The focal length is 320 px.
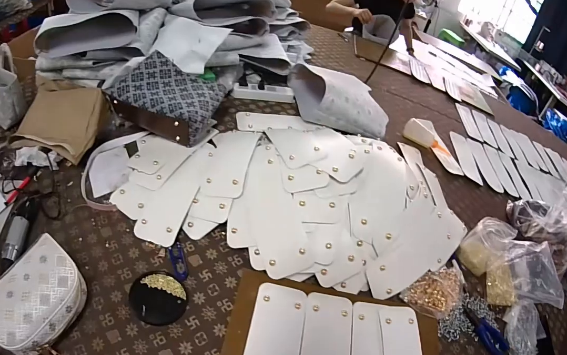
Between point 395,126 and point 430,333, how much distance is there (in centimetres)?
70.5

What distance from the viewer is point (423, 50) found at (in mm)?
2284

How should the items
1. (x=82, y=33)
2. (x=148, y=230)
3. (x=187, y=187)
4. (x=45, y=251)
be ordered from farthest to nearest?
1. (x=82, y=33)
2. (x=187, y=187)
3. (x=148, y=230)
4. (x=45, y=251)

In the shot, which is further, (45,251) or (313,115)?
(313,115)

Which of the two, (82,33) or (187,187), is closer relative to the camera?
(187,187)

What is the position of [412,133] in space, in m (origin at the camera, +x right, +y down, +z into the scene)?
(0.420, -0.148, 0.988)

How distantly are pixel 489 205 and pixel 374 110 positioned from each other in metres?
0.473

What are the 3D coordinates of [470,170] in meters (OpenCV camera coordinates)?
(0.629, -0.034, 0.957)

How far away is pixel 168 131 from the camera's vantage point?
27.79 inches

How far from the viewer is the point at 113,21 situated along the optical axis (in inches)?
29.45

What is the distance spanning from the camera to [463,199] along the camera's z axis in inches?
33.37

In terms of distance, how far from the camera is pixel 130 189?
0.611 m

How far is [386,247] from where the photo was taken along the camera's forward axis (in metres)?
0.560

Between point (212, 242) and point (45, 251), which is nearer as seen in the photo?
point (45, 251)

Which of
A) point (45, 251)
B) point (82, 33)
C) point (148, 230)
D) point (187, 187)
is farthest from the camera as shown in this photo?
point (82, 33)

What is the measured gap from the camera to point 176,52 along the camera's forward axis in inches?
30.25

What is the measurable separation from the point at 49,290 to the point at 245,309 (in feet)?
1.043

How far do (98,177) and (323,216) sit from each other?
483mm

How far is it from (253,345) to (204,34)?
0.763m

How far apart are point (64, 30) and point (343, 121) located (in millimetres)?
857

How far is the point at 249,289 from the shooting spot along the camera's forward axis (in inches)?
20.43

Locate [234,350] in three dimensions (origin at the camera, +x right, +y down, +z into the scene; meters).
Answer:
(-0.071, 0.265, 0.441)

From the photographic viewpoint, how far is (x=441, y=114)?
47.24 inches
